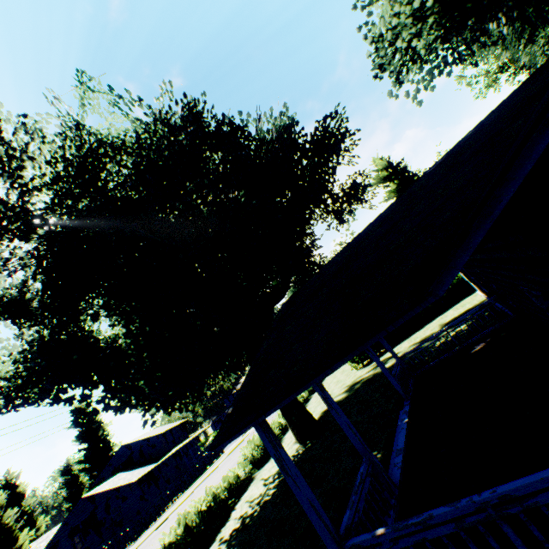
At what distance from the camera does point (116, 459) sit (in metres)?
43.9

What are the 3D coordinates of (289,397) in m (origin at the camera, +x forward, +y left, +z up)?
(4.14, -0.23, -1.86)

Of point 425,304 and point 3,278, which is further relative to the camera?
point 3,278

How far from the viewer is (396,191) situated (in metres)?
39.7

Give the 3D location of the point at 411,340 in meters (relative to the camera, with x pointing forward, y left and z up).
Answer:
(21.17, -10.55, -5.06)

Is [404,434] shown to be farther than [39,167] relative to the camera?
No

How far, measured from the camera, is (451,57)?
14.6 meters

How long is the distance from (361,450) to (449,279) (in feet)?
18.2

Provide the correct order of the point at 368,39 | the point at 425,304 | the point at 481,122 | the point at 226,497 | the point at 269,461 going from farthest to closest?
the point at 269,461 > the point at 226,497 > the point at 368,39 > the point at 481,122 > the point at 425,304

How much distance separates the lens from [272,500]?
460 inches

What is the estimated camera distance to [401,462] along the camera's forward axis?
7355mm

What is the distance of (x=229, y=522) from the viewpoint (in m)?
12.8

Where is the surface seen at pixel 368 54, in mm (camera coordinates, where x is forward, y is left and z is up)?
(14352, -4911, 11504)

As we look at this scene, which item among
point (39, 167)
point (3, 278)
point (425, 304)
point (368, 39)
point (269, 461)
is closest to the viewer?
point (425, 304)

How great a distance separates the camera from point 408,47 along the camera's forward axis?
14.1 meters

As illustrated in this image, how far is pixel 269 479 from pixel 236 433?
12.7 metres

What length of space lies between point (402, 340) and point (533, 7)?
20.8 m

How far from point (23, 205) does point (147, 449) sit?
1848 inches

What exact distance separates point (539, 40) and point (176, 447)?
5576 centimetres

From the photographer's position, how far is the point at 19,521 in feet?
167

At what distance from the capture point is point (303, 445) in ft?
51.9

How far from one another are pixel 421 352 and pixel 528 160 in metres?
16.0
